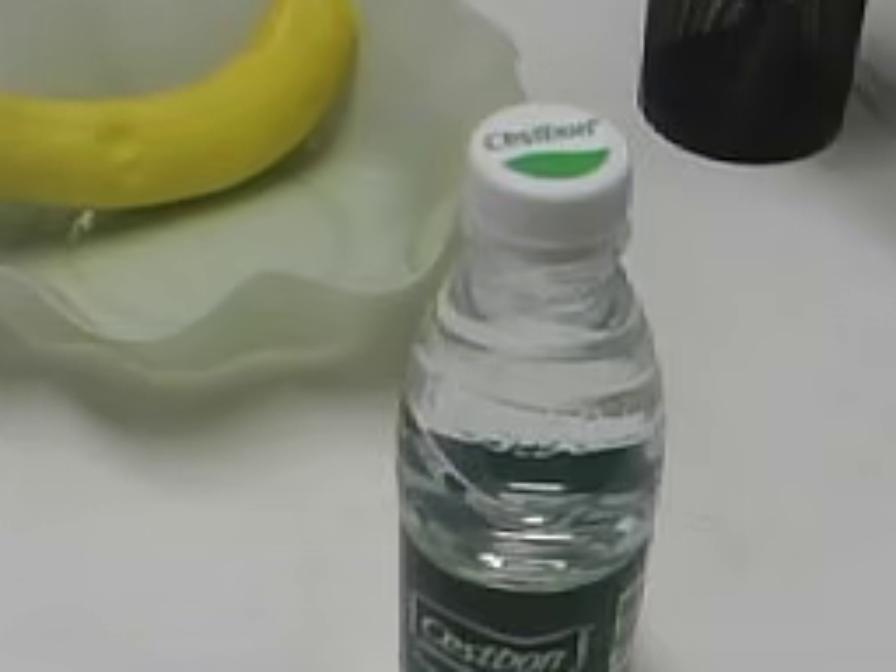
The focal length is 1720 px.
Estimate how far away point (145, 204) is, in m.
0.563
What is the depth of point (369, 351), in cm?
54.2
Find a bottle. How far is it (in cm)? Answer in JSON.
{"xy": [530, 477], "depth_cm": 35.4}
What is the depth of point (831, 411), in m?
0.538
